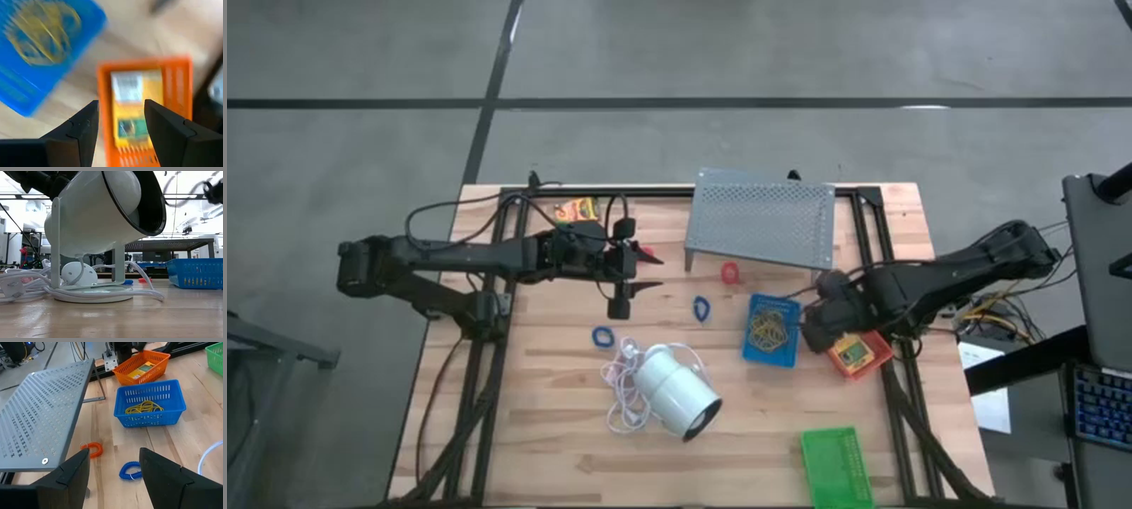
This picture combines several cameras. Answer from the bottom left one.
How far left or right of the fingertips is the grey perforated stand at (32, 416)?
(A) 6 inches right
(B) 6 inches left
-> (B)
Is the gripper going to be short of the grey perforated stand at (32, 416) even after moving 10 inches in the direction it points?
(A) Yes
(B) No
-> (B)
